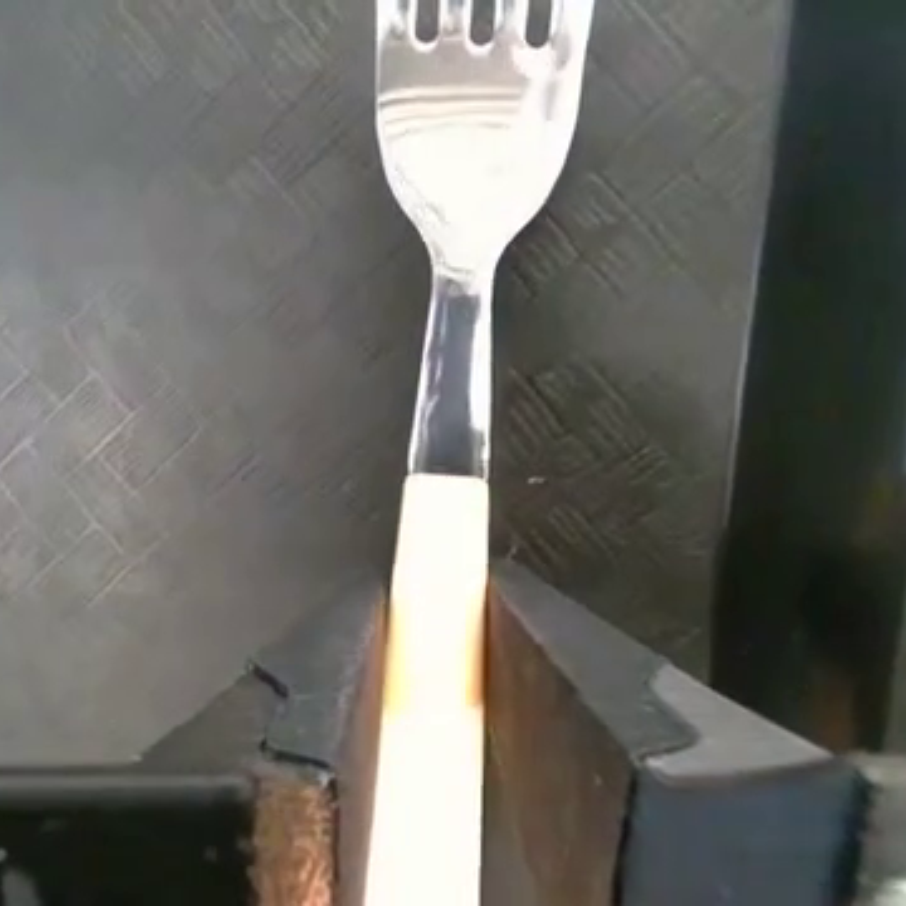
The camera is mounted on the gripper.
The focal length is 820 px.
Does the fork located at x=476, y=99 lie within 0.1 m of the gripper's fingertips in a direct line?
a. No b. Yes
b
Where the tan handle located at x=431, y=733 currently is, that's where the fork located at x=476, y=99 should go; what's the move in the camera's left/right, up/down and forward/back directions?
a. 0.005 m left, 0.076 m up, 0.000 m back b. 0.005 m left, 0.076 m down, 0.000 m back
b
